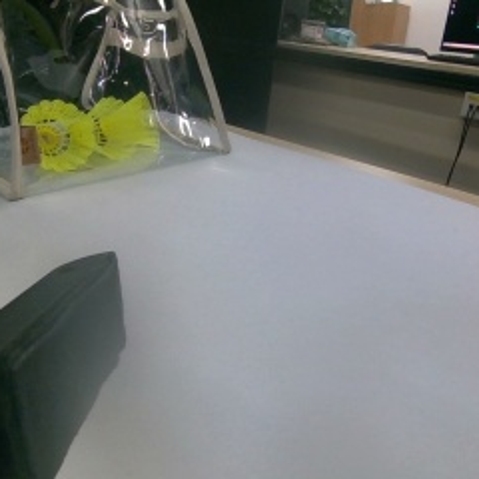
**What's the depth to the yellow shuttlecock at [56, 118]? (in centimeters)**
37.2 centimeters

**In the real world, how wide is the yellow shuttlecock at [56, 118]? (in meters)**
0.049 meters

